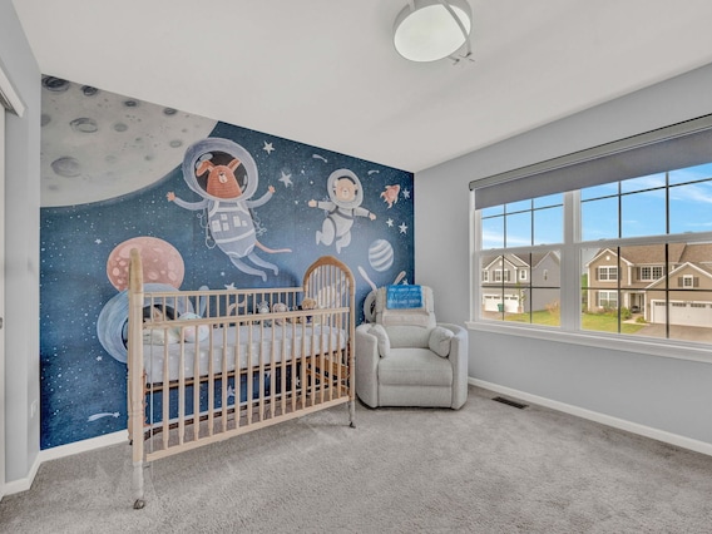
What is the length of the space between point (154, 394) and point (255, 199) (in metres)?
1.66

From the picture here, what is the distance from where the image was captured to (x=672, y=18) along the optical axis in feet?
5.42

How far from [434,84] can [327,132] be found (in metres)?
1.05

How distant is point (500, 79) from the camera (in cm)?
214

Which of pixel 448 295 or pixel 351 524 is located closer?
pixel 351 524

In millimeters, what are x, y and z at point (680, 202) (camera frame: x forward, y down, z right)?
(2300, -441, 2206)

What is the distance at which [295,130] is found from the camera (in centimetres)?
286

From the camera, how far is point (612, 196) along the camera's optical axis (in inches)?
102

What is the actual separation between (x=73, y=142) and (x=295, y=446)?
243 cm

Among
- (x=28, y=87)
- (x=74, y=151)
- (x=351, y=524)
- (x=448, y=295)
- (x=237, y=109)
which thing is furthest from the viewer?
(x=448, y=295)

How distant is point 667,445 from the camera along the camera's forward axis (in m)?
2.18

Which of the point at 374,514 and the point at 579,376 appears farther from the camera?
the point at 579,376

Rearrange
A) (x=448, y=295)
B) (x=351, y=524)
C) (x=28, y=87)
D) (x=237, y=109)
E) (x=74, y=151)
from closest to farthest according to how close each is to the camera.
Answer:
(x=351, y=524) < (x=28, y=87) < (x=74, y=151) < (x=237, y=109) < (x=448, y=295)

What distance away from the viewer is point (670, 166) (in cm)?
225

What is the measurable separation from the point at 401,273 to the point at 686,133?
8.33 ft

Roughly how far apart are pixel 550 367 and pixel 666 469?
3.14 feet

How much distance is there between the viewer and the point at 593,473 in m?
1.87

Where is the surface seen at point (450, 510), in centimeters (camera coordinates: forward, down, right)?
(155, 114, 44)

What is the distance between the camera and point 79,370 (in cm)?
210

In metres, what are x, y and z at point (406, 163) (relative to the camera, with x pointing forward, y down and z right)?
(3.75, -1.17, 0.57)

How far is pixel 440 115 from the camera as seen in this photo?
262cm

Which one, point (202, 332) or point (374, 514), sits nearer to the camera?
point (374, 514)

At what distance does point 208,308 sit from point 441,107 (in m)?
2.32
